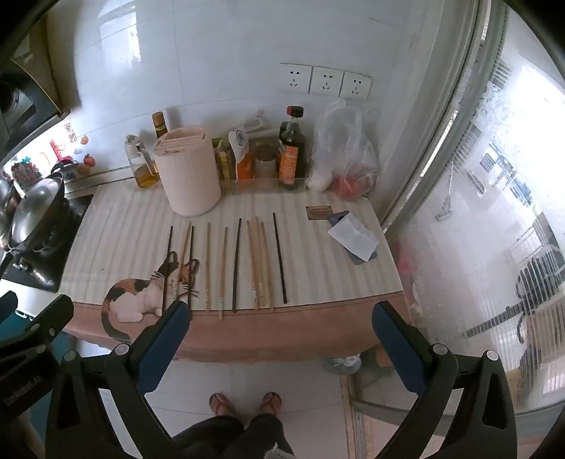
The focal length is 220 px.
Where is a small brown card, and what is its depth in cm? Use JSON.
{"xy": [316, 212], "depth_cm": 57.3}
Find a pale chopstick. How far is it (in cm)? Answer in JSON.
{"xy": [251, 255], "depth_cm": 48.9}
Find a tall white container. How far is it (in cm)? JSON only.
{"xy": [183, 155], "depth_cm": 38.8}
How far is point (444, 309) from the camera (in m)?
0.44
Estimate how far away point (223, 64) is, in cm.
38.7
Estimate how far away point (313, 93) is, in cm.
48.2
